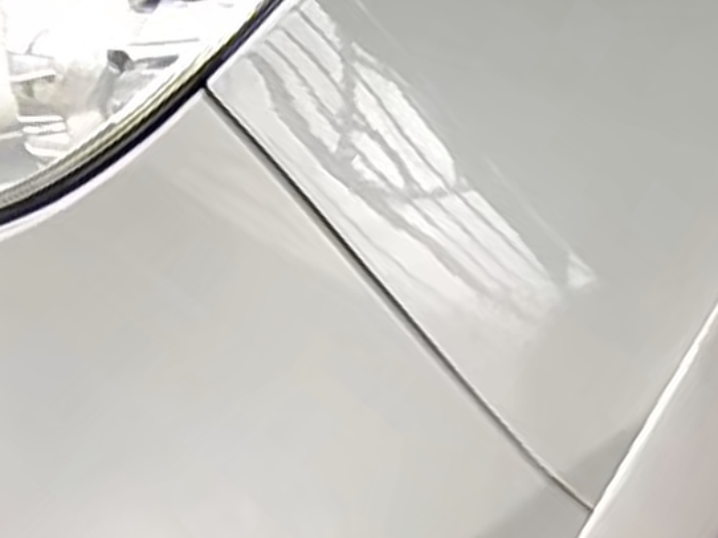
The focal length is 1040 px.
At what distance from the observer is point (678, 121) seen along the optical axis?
54.5 cm

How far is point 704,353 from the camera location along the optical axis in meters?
0.283

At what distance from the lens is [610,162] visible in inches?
21.56

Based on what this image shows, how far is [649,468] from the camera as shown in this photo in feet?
0.950

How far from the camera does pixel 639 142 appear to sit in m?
0.545

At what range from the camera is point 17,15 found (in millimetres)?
412
